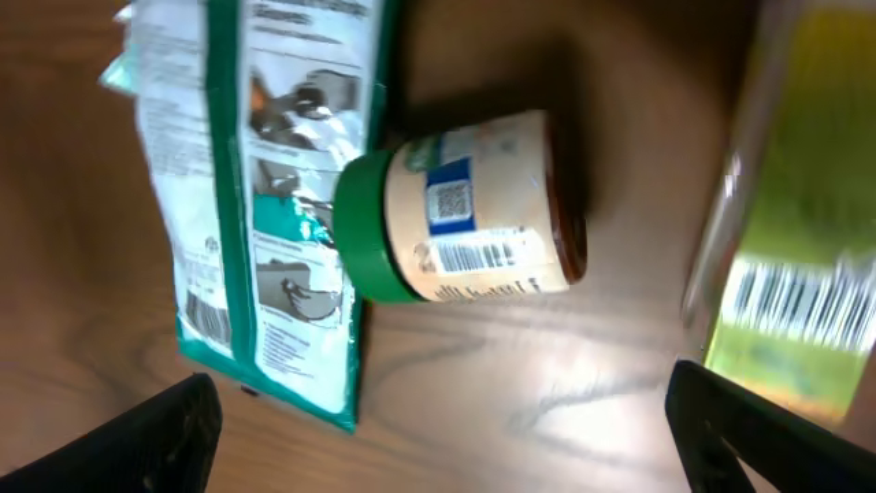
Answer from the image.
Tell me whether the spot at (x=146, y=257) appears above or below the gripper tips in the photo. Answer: The spot at (x=146, y=257) appears above the gripper tips in the photo.
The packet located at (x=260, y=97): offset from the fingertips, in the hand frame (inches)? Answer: 3.1 inches left, 1.9 inches up and 5.2 inches forward in the hand's frame.
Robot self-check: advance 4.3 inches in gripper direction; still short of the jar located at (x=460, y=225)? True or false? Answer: false
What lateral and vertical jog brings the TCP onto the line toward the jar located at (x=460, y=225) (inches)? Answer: Move the gripper 0.3 inches right and 0.6 inches up.
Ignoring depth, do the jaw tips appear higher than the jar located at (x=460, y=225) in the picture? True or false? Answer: False.
